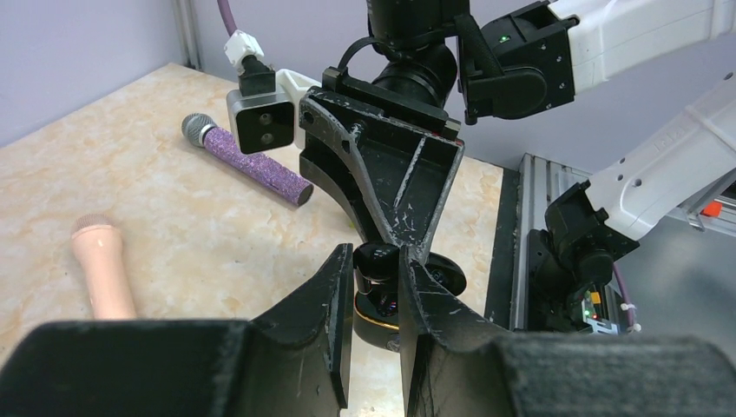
the spot at (186, 369) or the spot at (291, 43) nearer to camera
The spot at (186, 369).
what is the distance from camera to the spot at (680, 272) minus the distance to the spot at (127, 234)
10.0 cm.
What is the distance between the camera and the spot at (213, 42)?
78.6 cm.
